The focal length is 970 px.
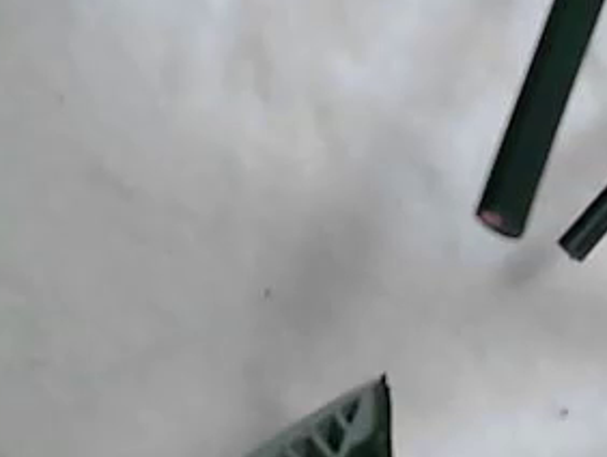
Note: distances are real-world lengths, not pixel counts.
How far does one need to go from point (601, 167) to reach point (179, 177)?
2.50 inches

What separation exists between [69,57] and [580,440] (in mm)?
96

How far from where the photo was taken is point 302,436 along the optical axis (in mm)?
111

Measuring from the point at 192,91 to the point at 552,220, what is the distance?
57 millimetres

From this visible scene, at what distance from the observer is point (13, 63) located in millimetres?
157

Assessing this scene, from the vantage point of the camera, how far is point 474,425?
145 millimetres

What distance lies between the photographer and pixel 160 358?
157 millimetres

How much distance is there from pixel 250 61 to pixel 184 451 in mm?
62

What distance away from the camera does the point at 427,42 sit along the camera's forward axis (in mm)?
140

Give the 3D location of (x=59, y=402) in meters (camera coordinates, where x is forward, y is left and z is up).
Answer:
(0.163, 0.038, -0.028)

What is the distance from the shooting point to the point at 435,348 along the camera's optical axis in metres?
0.145

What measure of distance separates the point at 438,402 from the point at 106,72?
0.232 feet

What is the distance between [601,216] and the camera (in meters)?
0.126

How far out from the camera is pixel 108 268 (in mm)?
158

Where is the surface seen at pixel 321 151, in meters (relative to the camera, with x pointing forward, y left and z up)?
(0.146, -0.003, 0.011)

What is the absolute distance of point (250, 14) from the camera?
146 mm

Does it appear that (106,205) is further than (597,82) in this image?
Yes

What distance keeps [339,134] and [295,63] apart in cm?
1.2

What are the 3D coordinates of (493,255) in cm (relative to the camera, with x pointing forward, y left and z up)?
(14.1, -2.8, -0.4)

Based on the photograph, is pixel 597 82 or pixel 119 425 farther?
pixel 119 425

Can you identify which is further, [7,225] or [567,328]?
[7,225]
